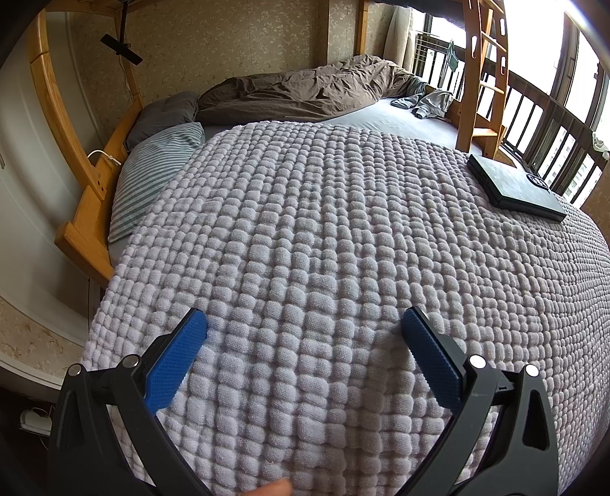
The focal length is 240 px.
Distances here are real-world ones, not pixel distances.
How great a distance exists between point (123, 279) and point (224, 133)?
0.176m

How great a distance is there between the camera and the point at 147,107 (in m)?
1.176

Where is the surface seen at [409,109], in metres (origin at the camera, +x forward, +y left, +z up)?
(1.271, -0.721, 0.943)

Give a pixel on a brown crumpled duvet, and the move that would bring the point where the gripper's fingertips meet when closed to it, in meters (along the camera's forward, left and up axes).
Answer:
(305, 92), offset (1.083, -0.014, 0.997)

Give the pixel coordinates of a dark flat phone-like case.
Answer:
(515, 187)

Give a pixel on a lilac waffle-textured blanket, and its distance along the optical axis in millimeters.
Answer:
(343, 229), 139 millimeters

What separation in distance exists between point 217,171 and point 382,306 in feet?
0.520

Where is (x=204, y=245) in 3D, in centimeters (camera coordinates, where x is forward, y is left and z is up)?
(13.4, 6.0, 0.2)

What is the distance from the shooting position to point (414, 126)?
1108mm

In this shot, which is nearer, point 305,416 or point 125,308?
point 305,416

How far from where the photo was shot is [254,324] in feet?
0.350

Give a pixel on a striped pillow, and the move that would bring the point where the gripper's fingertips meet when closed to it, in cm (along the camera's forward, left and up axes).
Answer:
(153,172), offset (52.3, 51.3, 29.7)

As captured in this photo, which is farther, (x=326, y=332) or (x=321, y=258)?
(x=321, y=258)

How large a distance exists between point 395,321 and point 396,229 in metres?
0.060

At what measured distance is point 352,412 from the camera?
0.269 feet

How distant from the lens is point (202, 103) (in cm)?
116.5

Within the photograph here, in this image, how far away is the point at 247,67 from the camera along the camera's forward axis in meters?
1.535

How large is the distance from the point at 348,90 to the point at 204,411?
1.665m

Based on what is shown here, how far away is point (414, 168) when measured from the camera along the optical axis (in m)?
0.178

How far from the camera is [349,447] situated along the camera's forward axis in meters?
0.072

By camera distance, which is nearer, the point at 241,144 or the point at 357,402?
the point at 357,402
